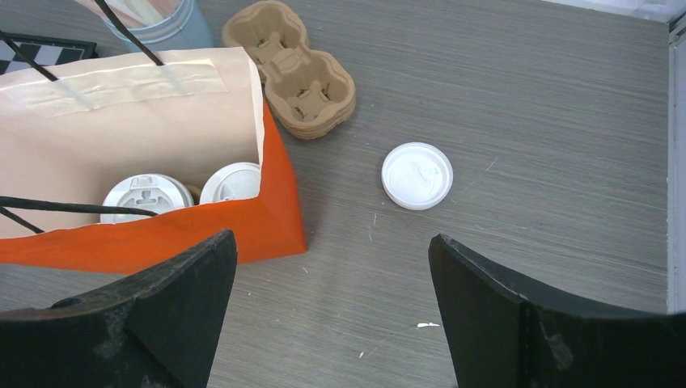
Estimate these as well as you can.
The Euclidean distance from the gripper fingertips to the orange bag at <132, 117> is 249 millimetres.
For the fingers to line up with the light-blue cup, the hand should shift 185 millimetres left.
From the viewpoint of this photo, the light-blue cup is 414 millimetres away.
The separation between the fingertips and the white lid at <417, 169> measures 345 millimetres.
